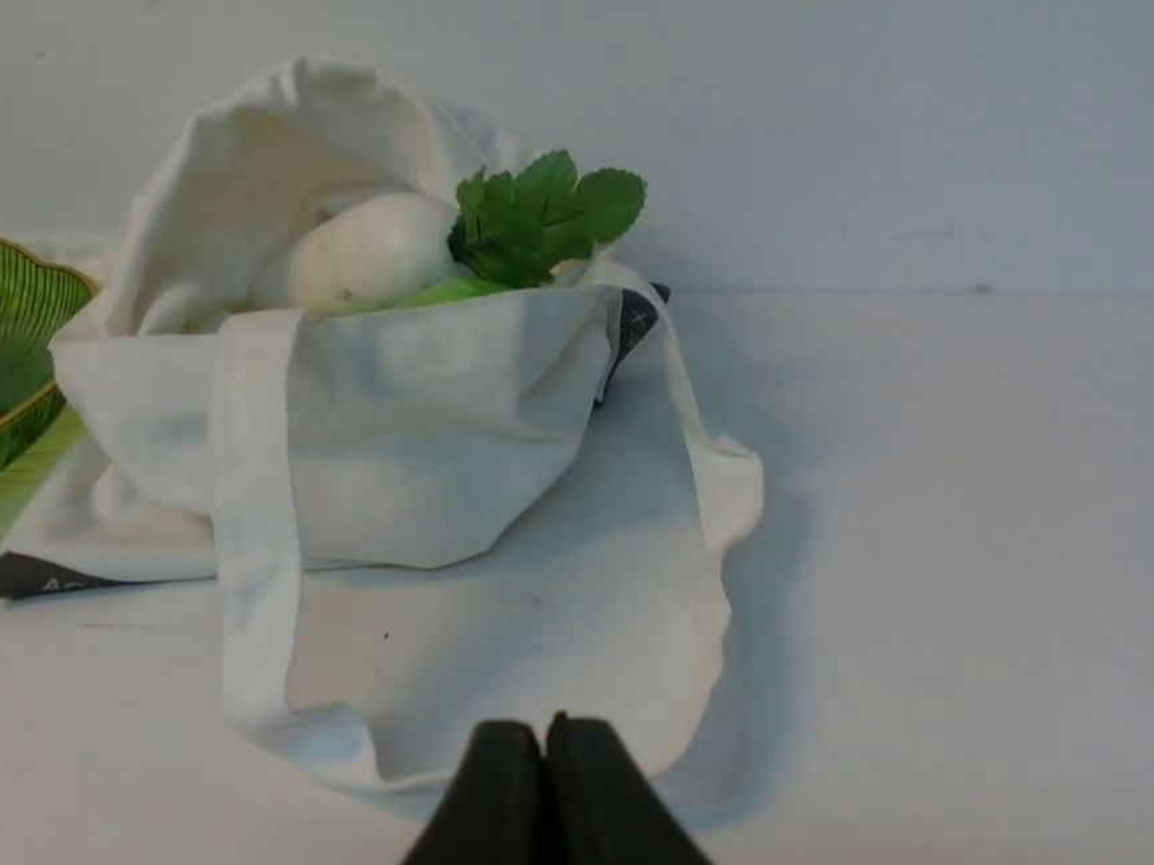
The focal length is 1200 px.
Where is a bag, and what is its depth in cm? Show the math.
Position in the image: (364, 445)
Endpoints: (103, 283), (724, 630)
Apparent span = √((724 - 103)² + (630 - 283)²) = 711 px
Real span ≈ 24.1 cm
Distance = focal length × real span / apparent span = 1200 × 24.1 / 711 = 40.7 cm
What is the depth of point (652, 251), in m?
0.566
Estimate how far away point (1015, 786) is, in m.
0.319
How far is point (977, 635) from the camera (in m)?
0.368
